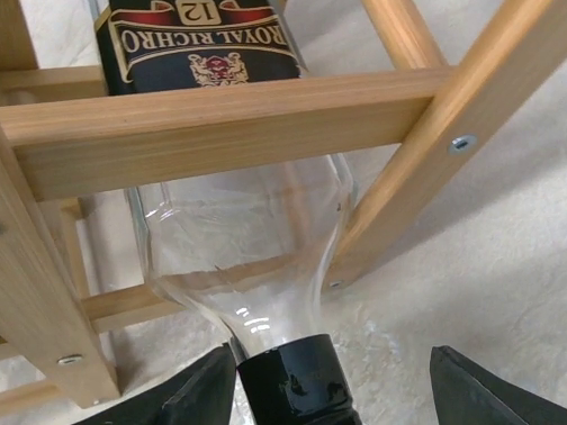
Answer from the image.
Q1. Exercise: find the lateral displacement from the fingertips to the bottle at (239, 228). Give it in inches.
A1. left 0.9 in

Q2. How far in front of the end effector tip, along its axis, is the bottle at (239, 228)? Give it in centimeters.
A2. 0.9 cm

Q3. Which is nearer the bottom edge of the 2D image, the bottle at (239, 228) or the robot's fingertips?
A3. the robot's fingertips

